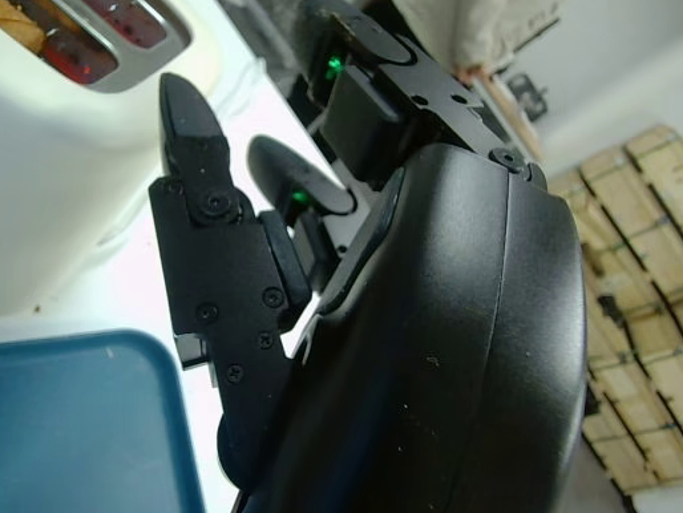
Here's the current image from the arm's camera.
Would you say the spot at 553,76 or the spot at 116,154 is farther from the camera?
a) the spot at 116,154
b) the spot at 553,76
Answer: b) the spot at 553,76
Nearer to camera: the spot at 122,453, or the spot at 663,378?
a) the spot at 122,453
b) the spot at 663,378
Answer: a) the spot at 122,453
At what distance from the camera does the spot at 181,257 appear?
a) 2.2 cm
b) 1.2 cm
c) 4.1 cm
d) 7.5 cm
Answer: d) 7.5 cm
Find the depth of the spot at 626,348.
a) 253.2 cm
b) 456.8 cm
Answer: a) 253.2 cm
